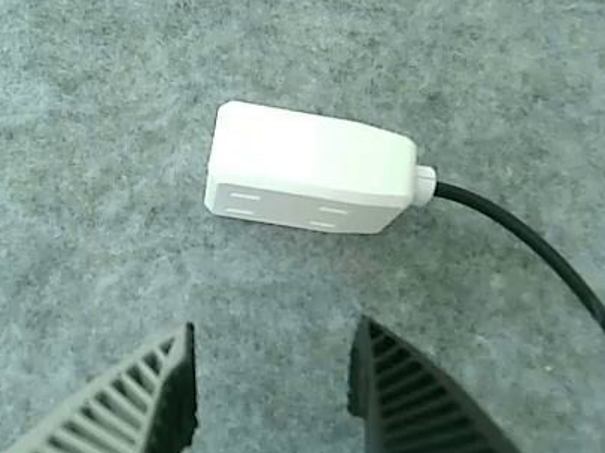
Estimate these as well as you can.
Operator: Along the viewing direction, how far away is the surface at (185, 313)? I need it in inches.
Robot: 6.8 in
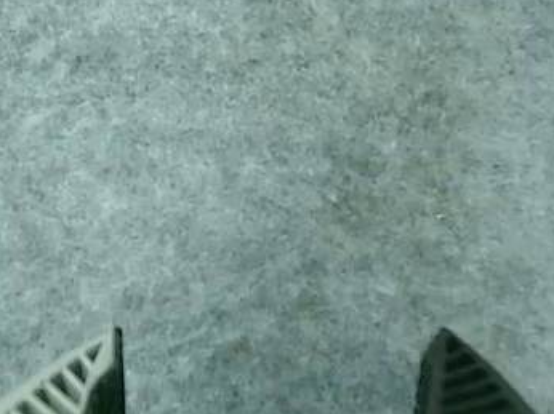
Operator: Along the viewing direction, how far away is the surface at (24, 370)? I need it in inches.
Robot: 6.8 in
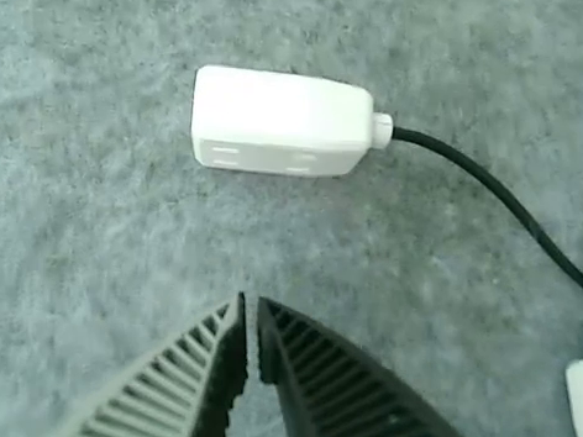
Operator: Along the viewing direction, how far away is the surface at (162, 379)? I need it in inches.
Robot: 3.8 in
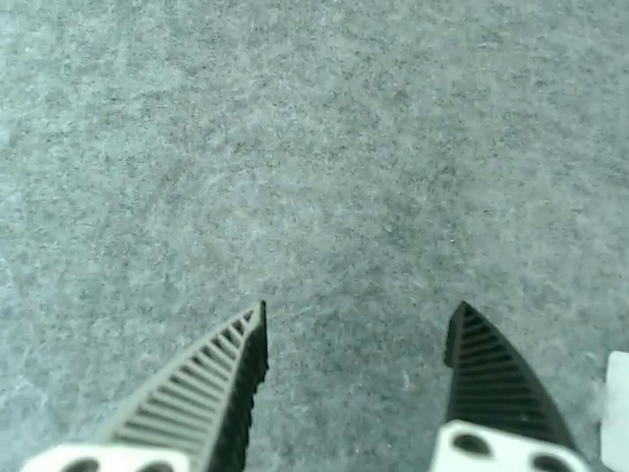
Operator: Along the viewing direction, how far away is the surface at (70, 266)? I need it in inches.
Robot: 7.5 in
